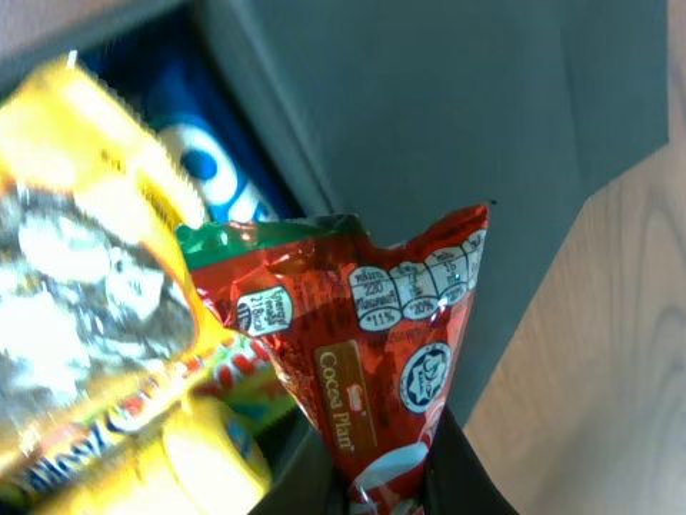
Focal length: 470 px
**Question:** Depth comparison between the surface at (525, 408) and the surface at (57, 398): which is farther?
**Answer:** surface at (525, 408)

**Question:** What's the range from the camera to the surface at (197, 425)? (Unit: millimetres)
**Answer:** 196

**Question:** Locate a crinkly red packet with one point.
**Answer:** (378, 329)

